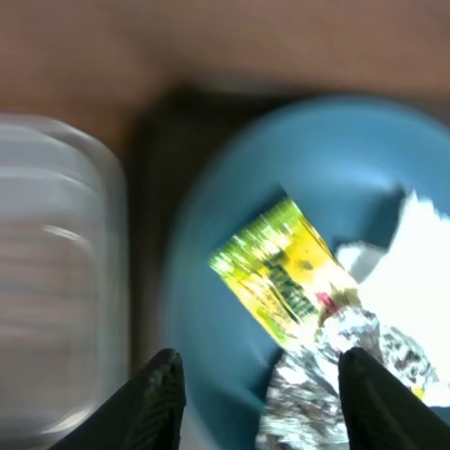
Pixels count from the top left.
The gripper is lined up with the blue bowl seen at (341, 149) once it moves 4.7 cm right and 0.7 cm up.
The along-axis distance from the fingertips to the blue bowl works out to 16.3 cm.
